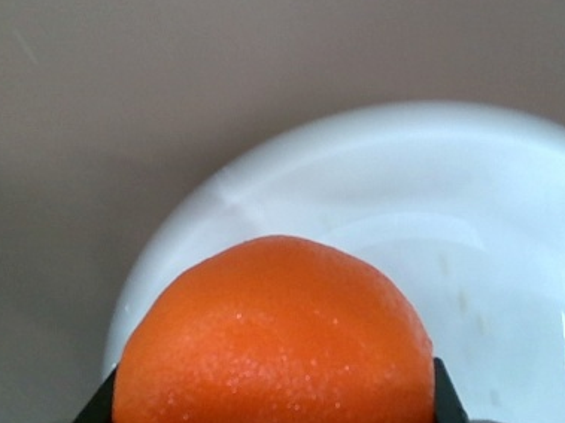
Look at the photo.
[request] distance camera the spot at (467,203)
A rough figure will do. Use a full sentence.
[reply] Looking through the camera, the spot at (467,203) is about 232 mm away.
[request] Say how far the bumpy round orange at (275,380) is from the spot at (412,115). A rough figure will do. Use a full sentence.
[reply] Going straight from the bumpy round orange at (275,380) to the spot at (412,115) covers 138 mm.
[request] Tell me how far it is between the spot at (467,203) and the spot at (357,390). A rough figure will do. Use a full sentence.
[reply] The real-world distance between the spot at (467,203) and the spot at (357,390) is approximately 138 mm.
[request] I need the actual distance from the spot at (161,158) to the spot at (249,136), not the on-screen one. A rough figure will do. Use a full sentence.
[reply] The distance separating the spot at (161,158) and the spot at (249,136) is roughly 36 mm.
